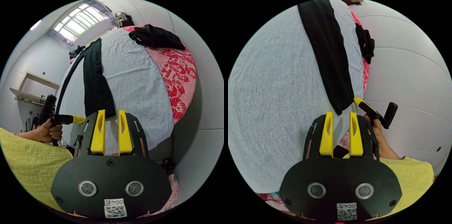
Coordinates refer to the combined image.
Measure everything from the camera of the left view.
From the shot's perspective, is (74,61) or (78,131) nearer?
(78,131)

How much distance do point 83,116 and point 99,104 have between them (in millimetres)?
112

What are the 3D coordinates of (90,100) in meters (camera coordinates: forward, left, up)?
(0.275, 0.096, 0.058)

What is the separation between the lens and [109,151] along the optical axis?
0.638ft

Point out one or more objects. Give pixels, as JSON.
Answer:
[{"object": "bunched black garment", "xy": [155, 37]}, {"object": "white tag", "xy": [139, 39]}, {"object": "matching sticker", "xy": [113, 207]}]

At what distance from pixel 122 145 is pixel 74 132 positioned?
0.329 m

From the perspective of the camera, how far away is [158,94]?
0.148 meters

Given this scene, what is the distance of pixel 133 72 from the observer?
198mm

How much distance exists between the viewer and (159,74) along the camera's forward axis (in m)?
0.147

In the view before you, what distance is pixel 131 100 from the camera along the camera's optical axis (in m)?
0.187

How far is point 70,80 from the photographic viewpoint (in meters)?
0.504

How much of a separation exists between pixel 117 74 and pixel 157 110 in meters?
0.195

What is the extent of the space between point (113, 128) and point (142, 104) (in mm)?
111

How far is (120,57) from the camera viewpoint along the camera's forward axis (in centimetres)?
24.3

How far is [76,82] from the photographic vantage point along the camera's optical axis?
417mm

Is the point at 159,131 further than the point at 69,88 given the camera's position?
No

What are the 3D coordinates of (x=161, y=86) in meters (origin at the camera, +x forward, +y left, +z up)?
(0.144, -0.142, 0.079)
